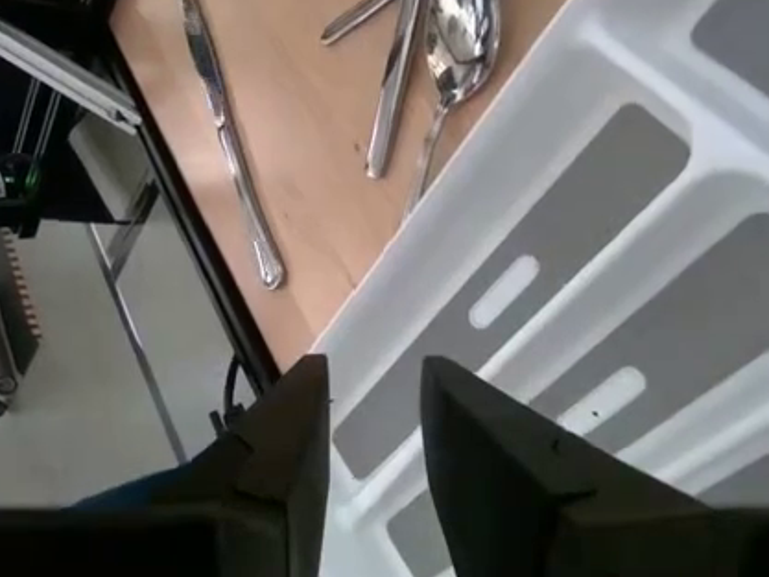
Fingers closer to the knife at pixel (x=200, y=39) or the shiny handle at pixel (x=270, y=262)?
shiny handle
how far in front of the tool tip is the spoon at pixel (x=461, y=45), along the approach
(in centimetres) Just the number.
18
Compute the x-y correction (end-effector frame, no approach) needed to point the gripper at the spoon at pixel (x=461, y=45). (in centimetres)
right 5, up 6
